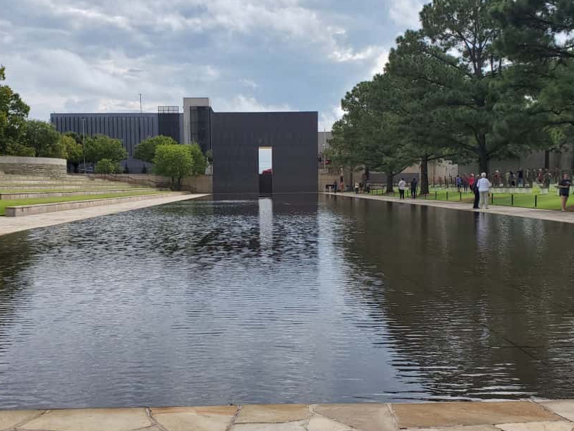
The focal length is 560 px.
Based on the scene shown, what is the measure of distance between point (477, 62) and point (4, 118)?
2230 inches

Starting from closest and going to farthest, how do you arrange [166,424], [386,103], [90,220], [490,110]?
[166,424]
[90,220]
[490,110]
[386,103]

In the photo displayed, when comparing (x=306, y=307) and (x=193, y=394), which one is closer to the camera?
(x=193, y=394)

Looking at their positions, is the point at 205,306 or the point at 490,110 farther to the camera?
the point at 490,110

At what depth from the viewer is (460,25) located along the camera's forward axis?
36978 millimetres

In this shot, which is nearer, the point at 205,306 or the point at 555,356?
the point at 555,356

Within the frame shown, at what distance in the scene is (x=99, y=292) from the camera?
309 inches

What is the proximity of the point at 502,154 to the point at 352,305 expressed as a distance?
34801mm

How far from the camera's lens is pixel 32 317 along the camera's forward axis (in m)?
6.42

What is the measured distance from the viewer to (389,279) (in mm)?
8843

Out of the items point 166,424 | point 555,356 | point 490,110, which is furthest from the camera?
point 490,110

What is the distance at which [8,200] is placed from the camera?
33.8m

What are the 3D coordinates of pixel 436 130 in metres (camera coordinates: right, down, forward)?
(9.42, -5.34, 35.28)

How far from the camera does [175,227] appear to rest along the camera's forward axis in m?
19.4

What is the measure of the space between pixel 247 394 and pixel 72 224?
63.4 ft

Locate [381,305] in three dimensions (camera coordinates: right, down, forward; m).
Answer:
(1.19, 1.14, 6.99)

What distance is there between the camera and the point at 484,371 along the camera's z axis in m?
4.53

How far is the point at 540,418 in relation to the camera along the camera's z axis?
350 cm

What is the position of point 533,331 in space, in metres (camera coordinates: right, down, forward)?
(2.55, 1.20, 5.75)

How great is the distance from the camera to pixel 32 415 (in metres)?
3.60

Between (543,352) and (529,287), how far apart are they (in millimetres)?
3291

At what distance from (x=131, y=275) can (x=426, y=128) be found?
29418 millimetres

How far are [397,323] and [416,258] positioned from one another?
5.38 m
